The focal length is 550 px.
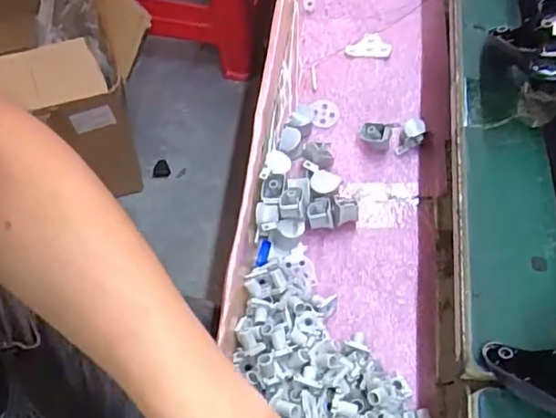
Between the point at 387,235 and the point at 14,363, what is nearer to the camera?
the point at 14,363

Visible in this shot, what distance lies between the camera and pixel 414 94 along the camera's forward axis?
521 mm

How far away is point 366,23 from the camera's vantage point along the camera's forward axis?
0.57m

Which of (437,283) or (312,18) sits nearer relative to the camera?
(437,283)

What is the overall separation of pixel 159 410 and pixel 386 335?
207 millimetres

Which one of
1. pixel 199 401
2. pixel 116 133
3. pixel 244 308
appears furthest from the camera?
pixel 116 133

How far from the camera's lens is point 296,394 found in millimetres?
366

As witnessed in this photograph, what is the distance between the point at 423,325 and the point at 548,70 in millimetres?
201

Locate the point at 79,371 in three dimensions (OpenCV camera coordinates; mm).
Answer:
(-149, 122, 415)

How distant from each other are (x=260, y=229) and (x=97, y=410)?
185 millimetres

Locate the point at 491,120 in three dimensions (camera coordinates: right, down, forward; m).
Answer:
(0.153, -0.064, 0.395)

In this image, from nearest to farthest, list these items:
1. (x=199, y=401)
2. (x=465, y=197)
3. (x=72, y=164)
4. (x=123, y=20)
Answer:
(x=199, y=401)
(x=72, y=164)
(x=465, y=197)
(x=123, y=20)

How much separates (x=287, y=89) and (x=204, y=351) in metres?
0.31

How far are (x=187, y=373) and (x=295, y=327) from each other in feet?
0.46

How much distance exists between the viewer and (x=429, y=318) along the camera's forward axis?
0.43 m

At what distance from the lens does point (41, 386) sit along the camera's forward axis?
0.40 m

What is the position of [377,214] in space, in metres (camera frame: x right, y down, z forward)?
(0.085, 0.005, 0.469)

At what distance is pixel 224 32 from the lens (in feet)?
4.39

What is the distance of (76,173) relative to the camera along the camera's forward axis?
0.32 metres

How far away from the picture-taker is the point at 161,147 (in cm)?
128.6

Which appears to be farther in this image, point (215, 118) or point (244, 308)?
point (215, 118)

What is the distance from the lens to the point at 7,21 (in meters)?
1.14

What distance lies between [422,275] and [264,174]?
15.3 centimetres
